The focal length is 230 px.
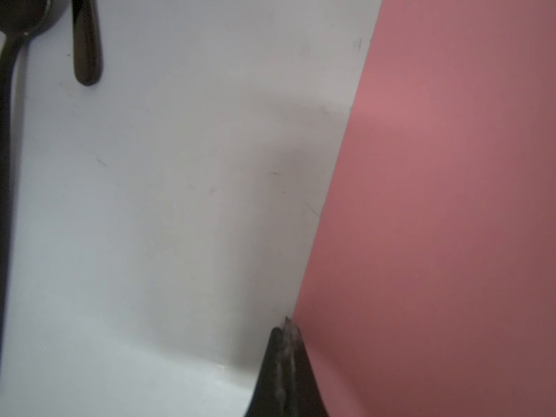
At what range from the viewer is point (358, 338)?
0.090 meters

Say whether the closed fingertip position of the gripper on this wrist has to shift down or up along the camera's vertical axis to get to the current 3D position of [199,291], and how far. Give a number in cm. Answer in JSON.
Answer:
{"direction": "up", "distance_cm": 1.9}

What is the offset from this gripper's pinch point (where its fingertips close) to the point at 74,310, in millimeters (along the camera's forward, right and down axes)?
(0, -84, -10)

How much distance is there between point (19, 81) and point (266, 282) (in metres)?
0.124

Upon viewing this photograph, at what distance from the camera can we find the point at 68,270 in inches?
3.77

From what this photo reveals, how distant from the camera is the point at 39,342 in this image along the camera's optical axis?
9.9cm

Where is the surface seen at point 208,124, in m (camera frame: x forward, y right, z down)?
(0.088, -0.026, -0.030)

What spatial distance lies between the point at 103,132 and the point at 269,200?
0.229 ft

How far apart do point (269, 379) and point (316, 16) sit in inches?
4.45

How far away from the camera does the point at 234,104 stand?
0.284 feet

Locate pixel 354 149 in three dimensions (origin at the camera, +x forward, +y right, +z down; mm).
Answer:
(84, 28, -20)

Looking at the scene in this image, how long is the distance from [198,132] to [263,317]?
7.0cm

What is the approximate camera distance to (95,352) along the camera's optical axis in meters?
0.096

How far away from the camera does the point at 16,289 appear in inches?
3.89

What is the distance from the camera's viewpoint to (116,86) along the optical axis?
9.1cm

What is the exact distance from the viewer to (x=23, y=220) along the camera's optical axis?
97 millimetres

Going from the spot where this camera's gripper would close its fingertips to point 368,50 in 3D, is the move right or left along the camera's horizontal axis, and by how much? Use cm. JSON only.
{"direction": "right", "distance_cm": 3.0}

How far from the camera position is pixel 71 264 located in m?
0.096

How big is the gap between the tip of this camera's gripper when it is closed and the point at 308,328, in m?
0.013

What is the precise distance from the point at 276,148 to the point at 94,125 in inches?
2.84

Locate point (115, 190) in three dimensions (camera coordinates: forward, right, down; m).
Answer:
(0.093, -0.063, -0.007)

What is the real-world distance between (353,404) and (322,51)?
12.6cm
